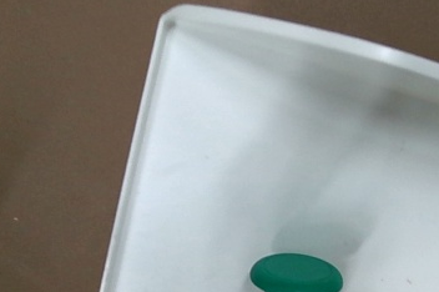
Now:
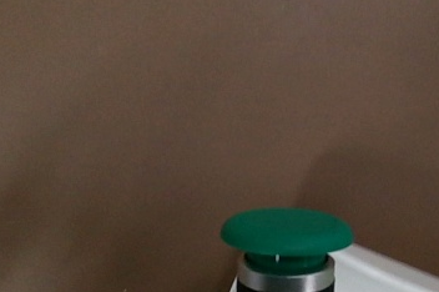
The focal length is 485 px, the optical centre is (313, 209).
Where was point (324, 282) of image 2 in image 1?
moved
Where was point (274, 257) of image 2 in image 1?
moved
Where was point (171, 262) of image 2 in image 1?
[73, 170]
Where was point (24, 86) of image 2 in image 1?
out of view
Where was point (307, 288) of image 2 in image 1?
moved
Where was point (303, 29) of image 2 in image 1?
out of view
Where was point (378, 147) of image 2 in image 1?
out of view
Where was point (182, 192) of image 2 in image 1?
[72, 62]
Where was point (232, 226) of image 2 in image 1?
moved
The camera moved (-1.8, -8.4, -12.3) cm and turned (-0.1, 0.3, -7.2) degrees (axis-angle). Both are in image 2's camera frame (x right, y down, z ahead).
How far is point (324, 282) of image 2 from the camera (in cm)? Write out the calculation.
Match in image 1: it moved, so can't triangulate
Depth ~ 13.6 cm
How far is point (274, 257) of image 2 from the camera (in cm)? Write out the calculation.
Match in image 1: it moved, so can't triangulate
Depth ~ 13.5 cm
